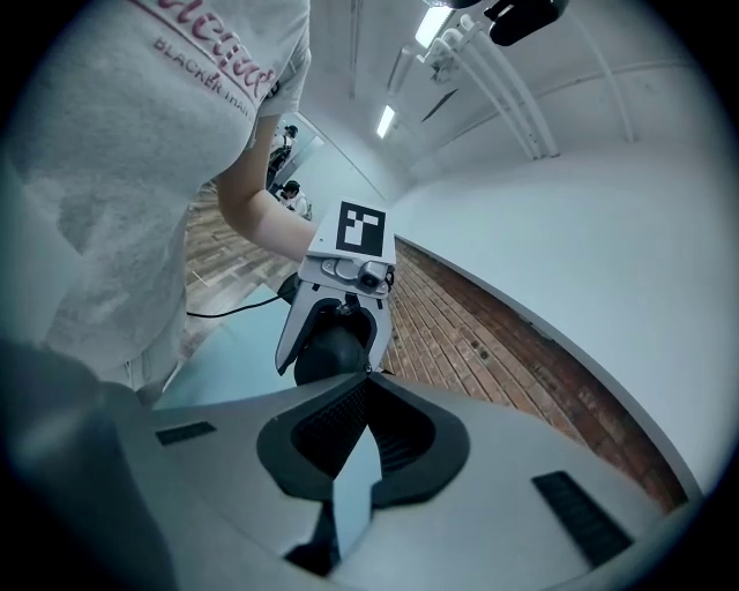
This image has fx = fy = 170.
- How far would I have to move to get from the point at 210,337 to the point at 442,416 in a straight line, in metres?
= 0.557
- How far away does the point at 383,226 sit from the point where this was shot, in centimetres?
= 18.1
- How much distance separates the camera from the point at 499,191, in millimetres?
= 1183
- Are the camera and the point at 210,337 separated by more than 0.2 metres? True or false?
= True.
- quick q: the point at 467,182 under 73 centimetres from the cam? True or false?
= False.
